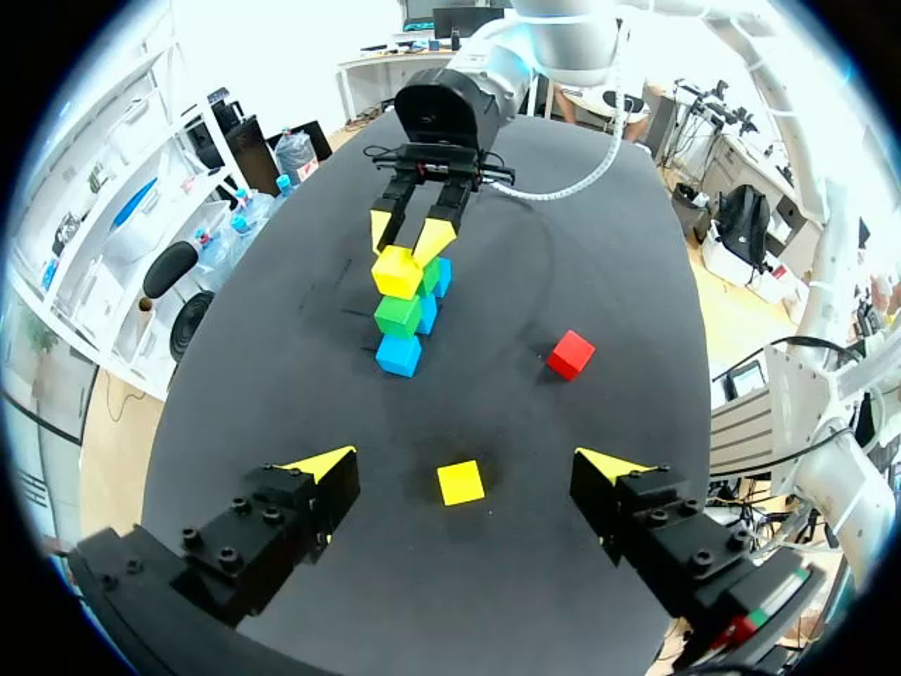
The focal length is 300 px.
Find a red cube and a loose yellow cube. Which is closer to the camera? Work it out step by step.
Red cube: at (569, 354), depth ≈ 25.4 cm
Loose yellow cube: at (459, 480), depth ≈ 20.9 cm
Depths: 20.9 < 25.4
Closer to the camera: loose yellow cube
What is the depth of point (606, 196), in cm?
40.6
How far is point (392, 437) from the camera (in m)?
0.25
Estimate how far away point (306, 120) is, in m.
1.71
